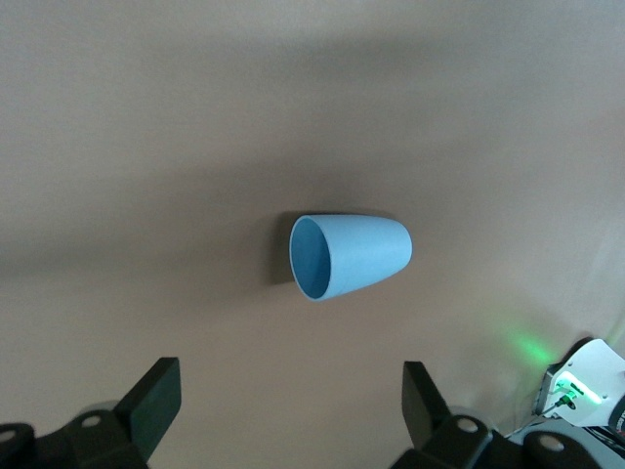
is the cup thinner than 0.038 meters across
[A] Yes
[B] No
Answer:
B
Compute the real length of the cup.
[A] 0.062 meters
[B] 0.243 meters
[C] 0.122 meters
[D] 0.483 meters
Answer:
C
Please tell me the depth of the cup as seen from the camera.
[A] 0.320 meters
[B] 0.504 meters
Answer:
A
